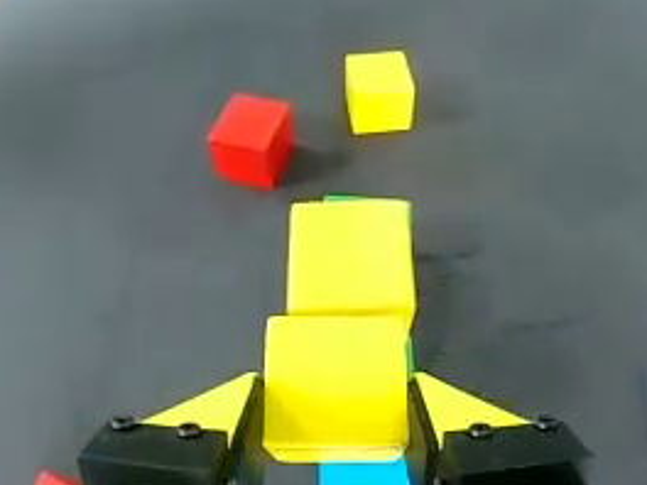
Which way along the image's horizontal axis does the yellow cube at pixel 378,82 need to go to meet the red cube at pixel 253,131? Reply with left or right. Left
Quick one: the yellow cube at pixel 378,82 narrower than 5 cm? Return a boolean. True
